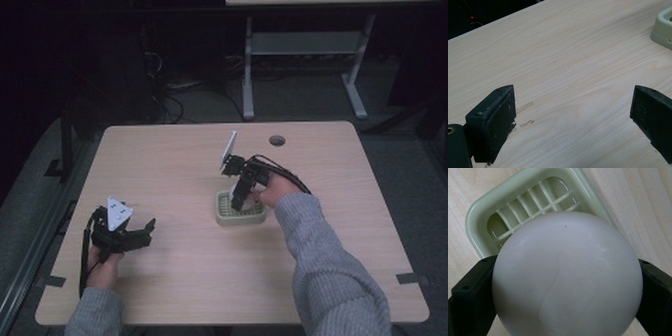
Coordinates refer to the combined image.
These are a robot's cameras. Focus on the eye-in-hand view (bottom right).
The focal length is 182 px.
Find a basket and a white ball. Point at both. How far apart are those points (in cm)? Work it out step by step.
Basket: pixel (493, 207), depth ≈ 11.8 cm
White ball: pixel (566, 282), depth ≈ 6.8 cm
Offset across the image ≈ 5.8 cm
Depth offset = 11.8 - 6.8 = 5.0 cm
Total distance = sqrt(offset across the image^2 + depth offset^2) = sqrt(5.8^2 + 5.0^2) = 7.7 cm
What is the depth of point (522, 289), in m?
0.071
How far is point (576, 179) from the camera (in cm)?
11.0
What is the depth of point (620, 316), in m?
0.071
